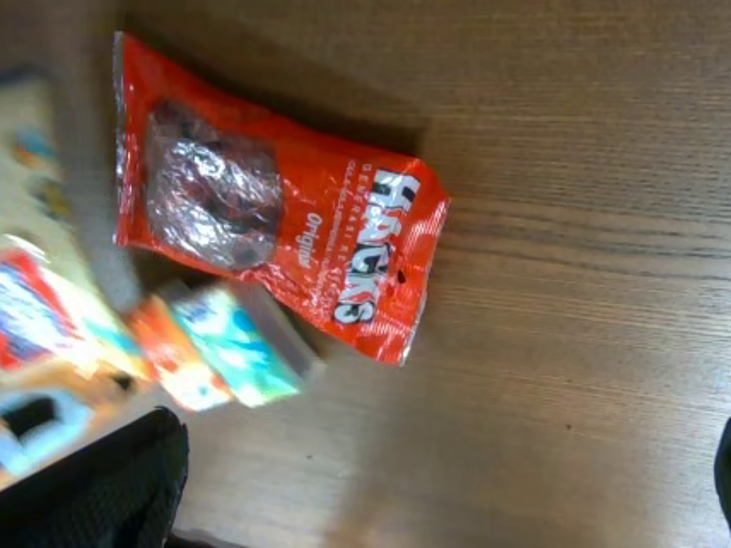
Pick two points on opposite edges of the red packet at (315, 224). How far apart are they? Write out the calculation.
Real span ≈ 15.8 cm
Endpoints: (118, 140), (428, 272)
Span in the image = sqrt((428 - 118)^2 + (272 - 140)^2) = 337 px
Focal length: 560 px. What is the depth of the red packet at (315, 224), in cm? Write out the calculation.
Distance from the camera = focal length * real span / span in the image = 560 * 15.8 / 337 = 26.3 cm
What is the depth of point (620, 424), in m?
0.285
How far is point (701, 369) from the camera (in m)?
0.257
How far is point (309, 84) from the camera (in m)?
0.248
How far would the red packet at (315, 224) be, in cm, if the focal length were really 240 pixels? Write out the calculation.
Distance from the camera = focal length * real span / span in the image = 240 * 15.8 / 337 = 11.3 cm
